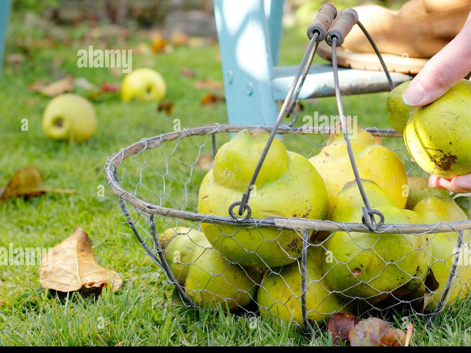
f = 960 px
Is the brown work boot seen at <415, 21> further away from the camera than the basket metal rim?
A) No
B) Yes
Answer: B
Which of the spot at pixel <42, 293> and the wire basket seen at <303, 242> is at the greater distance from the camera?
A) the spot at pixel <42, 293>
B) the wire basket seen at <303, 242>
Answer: A
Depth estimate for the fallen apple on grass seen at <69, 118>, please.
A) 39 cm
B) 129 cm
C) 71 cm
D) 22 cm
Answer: B
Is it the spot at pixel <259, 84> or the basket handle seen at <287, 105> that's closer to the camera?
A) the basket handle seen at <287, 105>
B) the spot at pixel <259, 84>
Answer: A
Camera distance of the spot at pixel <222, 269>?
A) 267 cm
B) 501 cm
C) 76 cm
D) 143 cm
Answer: C
